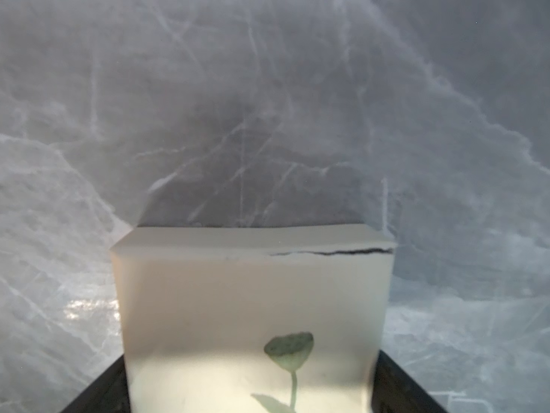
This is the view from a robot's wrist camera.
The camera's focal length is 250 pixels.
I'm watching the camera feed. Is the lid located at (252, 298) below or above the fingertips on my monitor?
Above.
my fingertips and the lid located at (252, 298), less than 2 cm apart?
Nope.
